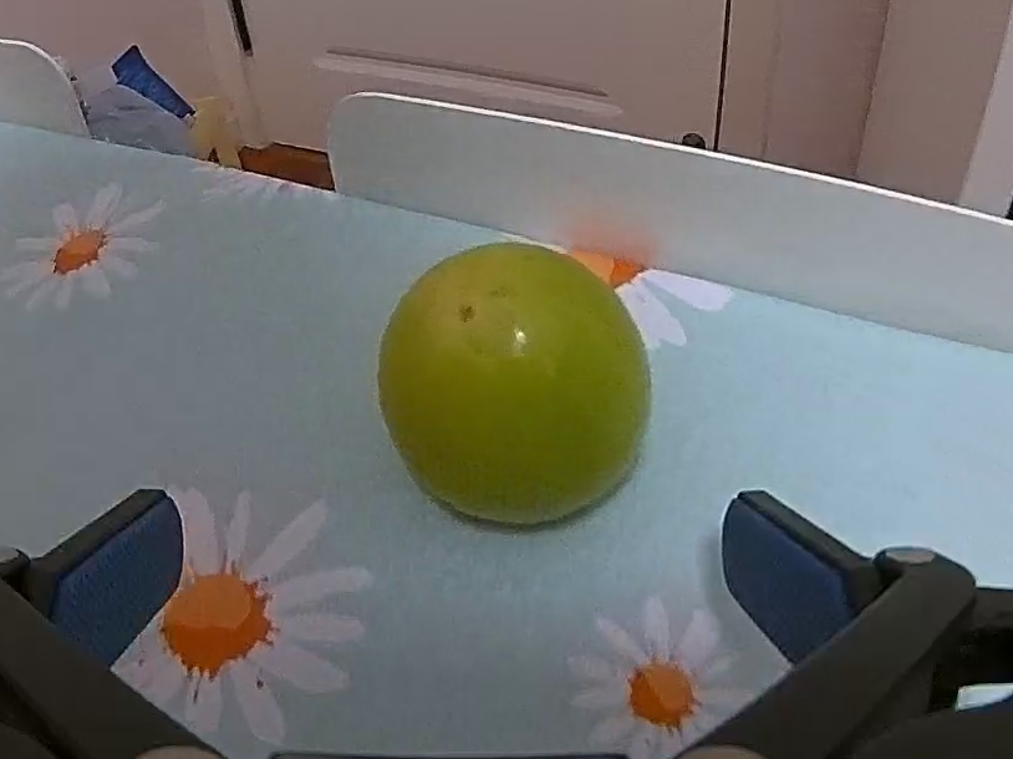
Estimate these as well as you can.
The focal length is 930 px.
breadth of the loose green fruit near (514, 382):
51mm
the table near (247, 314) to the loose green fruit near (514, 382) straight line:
101mm
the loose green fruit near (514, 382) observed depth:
159mm
